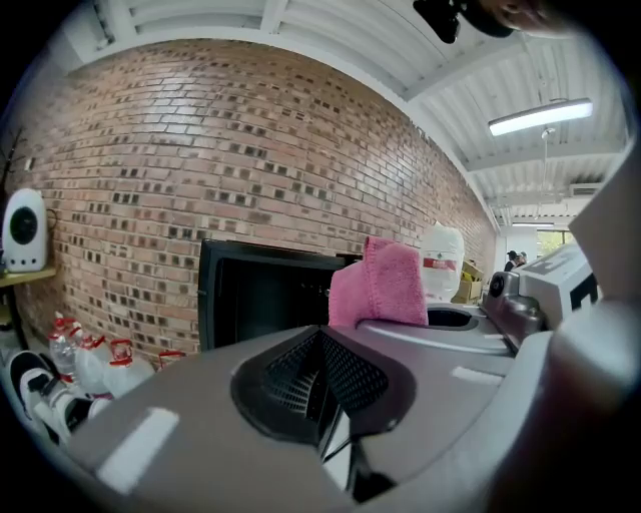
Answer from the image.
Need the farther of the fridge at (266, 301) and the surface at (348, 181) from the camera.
The surface at (348, 181).
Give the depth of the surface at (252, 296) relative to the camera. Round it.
59 cm.
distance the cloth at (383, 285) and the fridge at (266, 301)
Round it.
60 cm.
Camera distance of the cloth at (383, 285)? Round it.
11 cm.
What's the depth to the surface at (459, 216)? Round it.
149 cm.
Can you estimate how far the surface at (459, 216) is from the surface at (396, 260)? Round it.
223 cm.
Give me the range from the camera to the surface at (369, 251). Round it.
12 cm.
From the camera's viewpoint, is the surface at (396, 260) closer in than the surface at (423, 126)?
Yep.
